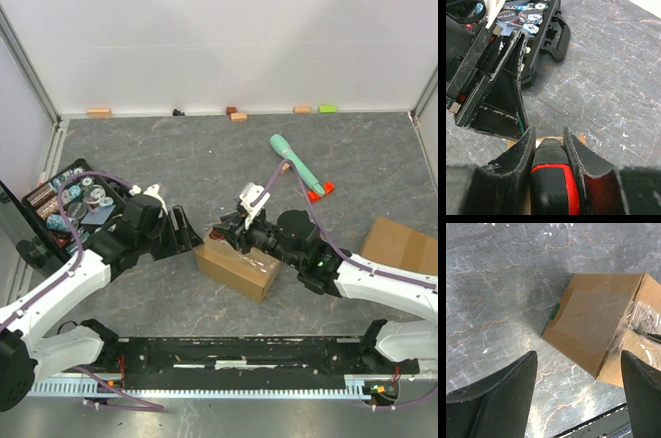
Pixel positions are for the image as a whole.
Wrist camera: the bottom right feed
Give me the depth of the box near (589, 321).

Around 7.2 inches.

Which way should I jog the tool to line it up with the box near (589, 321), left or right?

Right.

